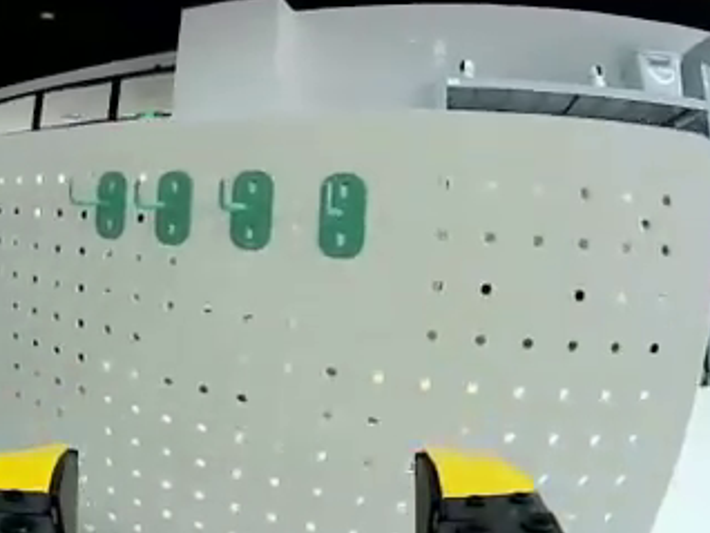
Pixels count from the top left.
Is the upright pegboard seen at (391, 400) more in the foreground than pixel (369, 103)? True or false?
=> true
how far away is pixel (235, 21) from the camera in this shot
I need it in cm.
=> The estimated depth of pixel (235, 21) from the camera is 267.7 cm.
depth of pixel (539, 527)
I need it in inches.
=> The depth of pixel (539, 527) is 2.8 in.
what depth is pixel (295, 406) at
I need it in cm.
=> The range from the camera to pixel (295, 406) is 26.0 cm.
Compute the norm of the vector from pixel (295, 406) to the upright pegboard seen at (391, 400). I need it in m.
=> Going straight from pixel (295, 406) to the upright pegboard seen at (391, 400) covers 0.055 m.
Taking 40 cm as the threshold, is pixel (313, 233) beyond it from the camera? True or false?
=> false
